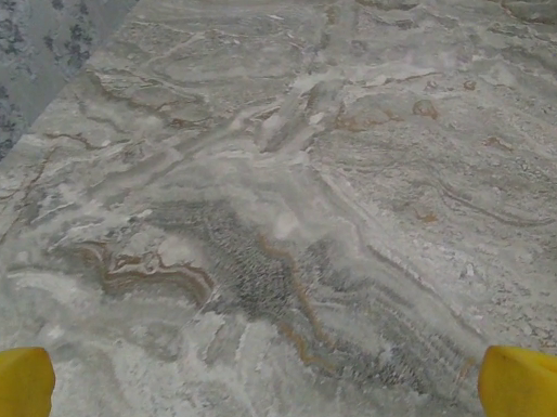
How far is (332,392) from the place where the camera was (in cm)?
15.9

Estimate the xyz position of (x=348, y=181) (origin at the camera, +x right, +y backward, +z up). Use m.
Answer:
(0.035, -0.218, 0.014)

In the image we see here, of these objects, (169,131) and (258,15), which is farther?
(258,15)

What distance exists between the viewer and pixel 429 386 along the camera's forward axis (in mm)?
158

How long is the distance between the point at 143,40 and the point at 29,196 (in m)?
0.150

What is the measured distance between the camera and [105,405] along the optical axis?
0.530ft

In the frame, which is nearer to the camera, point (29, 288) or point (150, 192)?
point (29, 288)

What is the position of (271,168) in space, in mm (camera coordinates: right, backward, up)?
(-4, -227, 21)

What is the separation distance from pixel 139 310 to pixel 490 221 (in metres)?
0.163

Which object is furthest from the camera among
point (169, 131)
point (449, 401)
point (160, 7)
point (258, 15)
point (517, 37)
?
point (160, 7)

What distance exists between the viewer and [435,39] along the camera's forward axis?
282mm

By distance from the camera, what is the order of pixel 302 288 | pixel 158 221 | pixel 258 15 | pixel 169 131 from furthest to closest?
pixel 258 15 → pixel 169 131 → pixel 158 221 → pixel 302 288

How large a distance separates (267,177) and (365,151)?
54 mm

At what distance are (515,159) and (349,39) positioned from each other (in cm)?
13.6

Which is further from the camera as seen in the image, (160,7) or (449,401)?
(160,7)

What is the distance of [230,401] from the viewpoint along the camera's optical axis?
0.524ft

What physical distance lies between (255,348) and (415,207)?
100 millimetres

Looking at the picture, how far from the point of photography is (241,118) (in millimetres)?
253

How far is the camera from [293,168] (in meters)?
0.226

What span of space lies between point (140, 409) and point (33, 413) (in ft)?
0.271

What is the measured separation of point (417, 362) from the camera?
16.3 cm

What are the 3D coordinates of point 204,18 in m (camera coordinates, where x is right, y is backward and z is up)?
(-0.057, -0.323, 0.145)

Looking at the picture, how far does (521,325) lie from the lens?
0.169 metres
